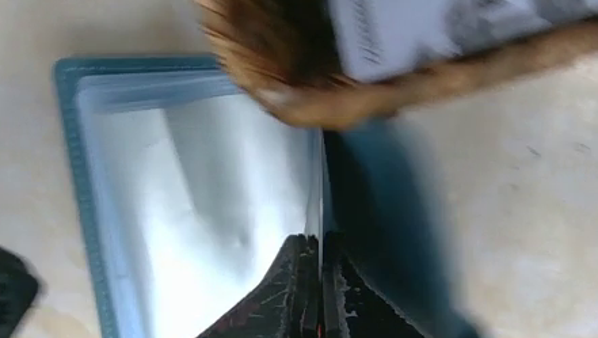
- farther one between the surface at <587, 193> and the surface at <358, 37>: the surface at <587, 193>
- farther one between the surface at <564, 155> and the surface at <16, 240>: the surface at <16, 240>
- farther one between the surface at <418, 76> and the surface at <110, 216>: the surface at <110, 216>
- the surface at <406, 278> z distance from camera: 7.4 inches
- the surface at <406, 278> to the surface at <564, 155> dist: 2.5 inches
